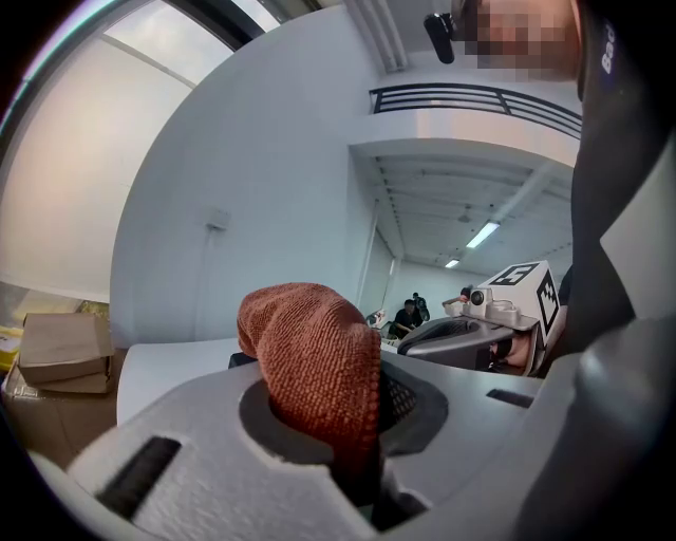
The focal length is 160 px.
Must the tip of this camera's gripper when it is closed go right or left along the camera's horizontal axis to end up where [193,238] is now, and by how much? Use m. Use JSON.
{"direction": "left", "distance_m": 0.567}

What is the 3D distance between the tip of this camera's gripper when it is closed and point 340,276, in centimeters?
153.6

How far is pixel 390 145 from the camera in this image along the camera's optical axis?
115.3 cm

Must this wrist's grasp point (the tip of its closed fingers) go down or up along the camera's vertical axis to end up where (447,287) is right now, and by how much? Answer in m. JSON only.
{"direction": "down", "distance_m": 0.519}

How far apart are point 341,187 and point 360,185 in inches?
18.92

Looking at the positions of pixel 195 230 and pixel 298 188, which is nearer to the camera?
pixel 195 230

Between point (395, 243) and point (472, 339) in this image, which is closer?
point (472, 339)

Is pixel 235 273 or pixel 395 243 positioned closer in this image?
pixel 235 273

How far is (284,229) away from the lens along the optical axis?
2.943 ft

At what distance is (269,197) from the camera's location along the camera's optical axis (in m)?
0.762

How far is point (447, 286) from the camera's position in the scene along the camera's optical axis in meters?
4.494

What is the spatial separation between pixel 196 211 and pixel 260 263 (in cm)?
39.4

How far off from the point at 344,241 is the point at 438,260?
419.7 centimetres

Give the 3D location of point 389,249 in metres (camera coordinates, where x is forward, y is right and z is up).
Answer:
(4.234, 1.387, 0.553)

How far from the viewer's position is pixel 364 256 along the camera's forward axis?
220.6 cm

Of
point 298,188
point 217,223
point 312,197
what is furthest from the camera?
point 312,197

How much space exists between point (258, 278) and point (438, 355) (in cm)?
85.5

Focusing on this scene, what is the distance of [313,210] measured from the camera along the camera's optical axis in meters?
1.087

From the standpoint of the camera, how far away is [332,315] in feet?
0.251

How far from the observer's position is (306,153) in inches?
35.60

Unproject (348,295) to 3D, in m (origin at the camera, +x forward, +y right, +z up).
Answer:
(1.917, 0.114, -0.309)

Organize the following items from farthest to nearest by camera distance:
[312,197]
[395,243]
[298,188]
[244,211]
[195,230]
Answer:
[395,243] → [312,197] → [298,188] → [244,211] → [195,230]

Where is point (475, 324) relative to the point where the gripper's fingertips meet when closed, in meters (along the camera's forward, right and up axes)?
(0.019, 0.133, -0.003)

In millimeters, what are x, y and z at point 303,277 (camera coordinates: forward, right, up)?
(1126, -251, -53)

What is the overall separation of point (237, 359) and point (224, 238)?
1.669 ft

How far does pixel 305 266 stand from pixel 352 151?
121.9cm

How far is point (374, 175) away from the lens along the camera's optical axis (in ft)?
6.039
